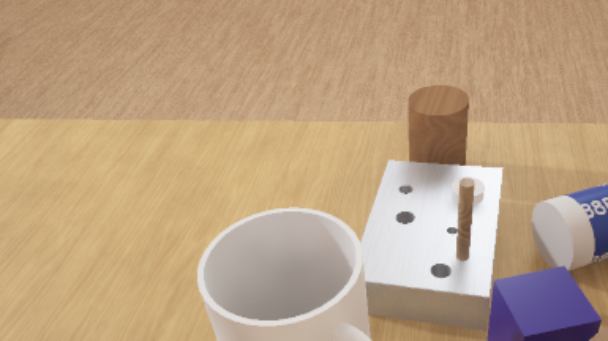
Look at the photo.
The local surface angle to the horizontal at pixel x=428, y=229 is 0°.
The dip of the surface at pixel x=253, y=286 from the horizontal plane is 90°.
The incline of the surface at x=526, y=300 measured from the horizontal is 0°.
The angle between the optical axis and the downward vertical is 55°.
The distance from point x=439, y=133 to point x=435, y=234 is 9 centimeters.
